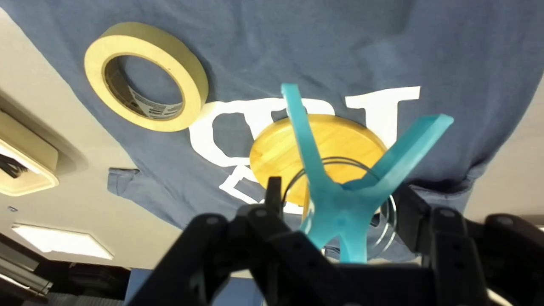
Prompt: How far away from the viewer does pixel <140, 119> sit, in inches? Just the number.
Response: 13.5

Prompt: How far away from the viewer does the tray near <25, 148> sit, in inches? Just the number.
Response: 16.4

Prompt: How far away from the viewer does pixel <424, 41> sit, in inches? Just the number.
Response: 9.6

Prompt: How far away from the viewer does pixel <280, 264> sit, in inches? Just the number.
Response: 3.6

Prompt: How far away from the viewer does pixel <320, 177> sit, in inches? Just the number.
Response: 5.8

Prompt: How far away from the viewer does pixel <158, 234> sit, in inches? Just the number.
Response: 25.9

